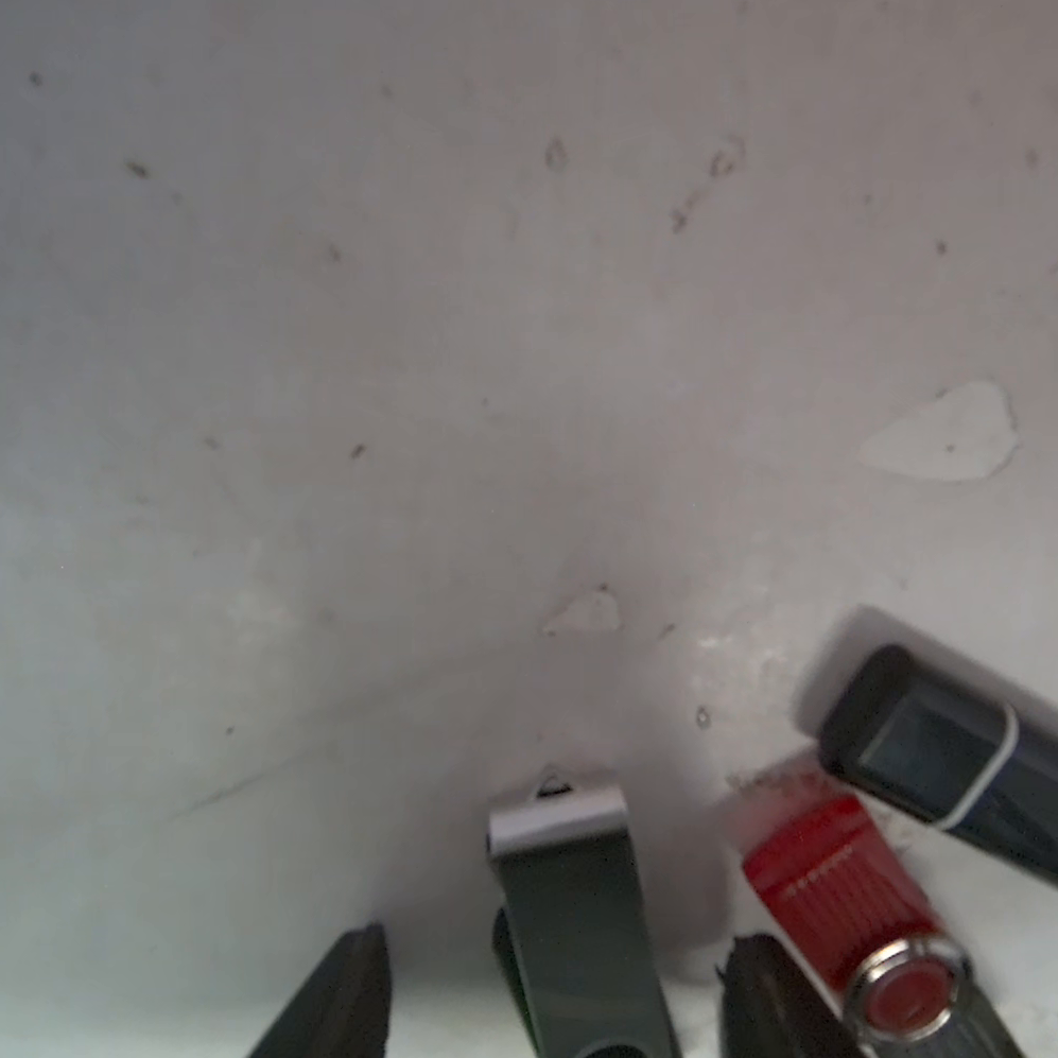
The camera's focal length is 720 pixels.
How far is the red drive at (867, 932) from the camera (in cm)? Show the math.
Physical size ≈ 3.5 cm
Edge pixels: (787, 818), (937, 1030)
Size in the image = √((937 − 787)² + (1030 − 818)²) = 260 px
Distance = focal length × physical size ÷ size in the image = 720 × 3.5 ÷ 260 = 9.7 cm
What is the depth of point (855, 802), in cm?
9.2
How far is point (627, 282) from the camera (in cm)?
7.4
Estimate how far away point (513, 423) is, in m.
0.08
